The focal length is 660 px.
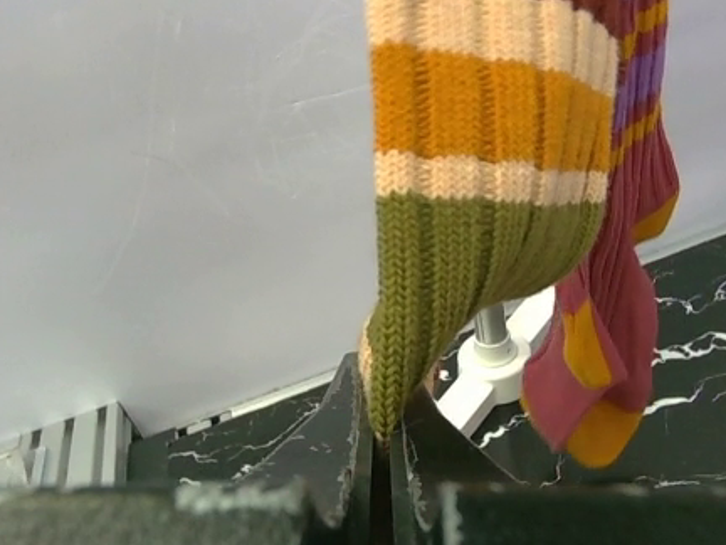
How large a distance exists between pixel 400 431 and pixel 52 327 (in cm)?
51.8

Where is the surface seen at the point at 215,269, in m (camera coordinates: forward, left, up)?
(0.554, 0.122, 0.002)

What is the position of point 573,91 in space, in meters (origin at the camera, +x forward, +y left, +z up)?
(0.093, -0.030, 0.026)

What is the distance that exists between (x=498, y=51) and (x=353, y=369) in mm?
68

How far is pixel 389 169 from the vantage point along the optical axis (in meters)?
0.089

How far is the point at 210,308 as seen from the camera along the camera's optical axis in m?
0.571

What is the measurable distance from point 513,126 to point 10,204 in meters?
0.486

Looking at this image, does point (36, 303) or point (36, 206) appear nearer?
point (36, 206)

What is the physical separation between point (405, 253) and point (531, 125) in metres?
0.025

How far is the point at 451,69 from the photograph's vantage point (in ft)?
0.282

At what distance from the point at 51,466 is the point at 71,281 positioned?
157 millimetres

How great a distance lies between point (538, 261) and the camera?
101 millimetres

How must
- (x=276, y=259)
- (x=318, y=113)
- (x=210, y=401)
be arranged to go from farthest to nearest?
1. (x=210, y=401)
2. (x=276, y=259)
3. (x=318, y=113)

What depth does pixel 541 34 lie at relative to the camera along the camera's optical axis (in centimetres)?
8.8

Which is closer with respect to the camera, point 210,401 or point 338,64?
point 338,64

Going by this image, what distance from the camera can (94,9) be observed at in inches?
17.29

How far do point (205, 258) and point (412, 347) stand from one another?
473 mm

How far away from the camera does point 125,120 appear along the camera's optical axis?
0.479m

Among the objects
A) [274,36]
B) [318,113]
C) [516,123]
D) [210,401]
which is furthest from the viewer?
[210,401]

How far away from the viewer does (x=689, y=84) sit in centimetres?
57.9

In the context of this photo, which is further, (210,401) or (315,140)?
(210,401)

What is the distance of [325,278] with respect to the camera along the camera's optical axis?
580 mm

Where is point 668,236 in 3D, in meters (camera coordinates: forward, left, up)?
(0.640, -0.303, 0.036)
